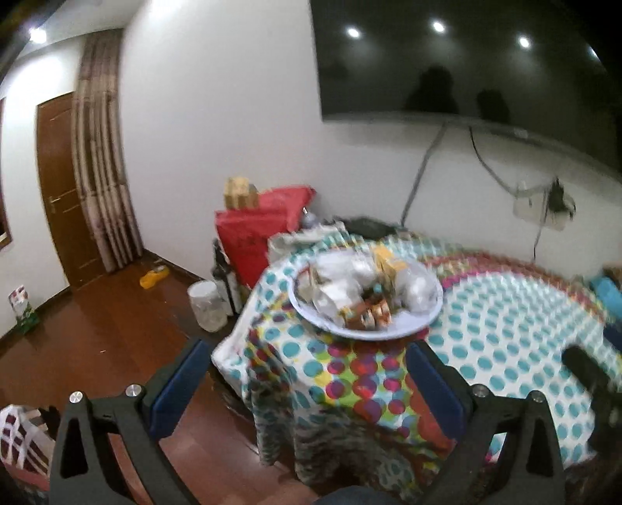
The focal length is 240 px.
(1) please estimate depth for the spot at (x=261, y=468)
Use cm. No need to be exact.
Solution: The distance from the camera to the spot at (x=261, y=468) is 61 centimetres.
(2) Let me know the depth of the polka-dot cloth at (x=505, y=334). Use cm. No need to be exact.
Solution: The camera is separated from the polka-dot cloth at (x=505, y=334) by 26 centimetres.
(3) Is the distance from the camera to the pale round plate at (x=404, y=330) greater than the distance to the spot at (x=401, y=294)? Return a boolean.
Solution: false
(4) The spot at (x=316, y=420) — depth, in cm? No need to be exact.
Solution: In this image, the depth of the spot at (x=316, y=420) is roughly 26 centimetres.
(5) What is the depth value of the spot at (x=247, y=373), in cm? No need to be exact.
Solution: The range from the camera to the spot at (x=247, y=373) is 37 centimetres.
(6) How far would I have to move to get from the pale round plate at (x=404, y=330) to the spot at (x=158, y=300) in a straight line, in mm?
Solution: In the real scene, the pale round plate at (x=404, y=330) and the spot at (x=158, y=300) are separated by 1731 millimetres, point to point.
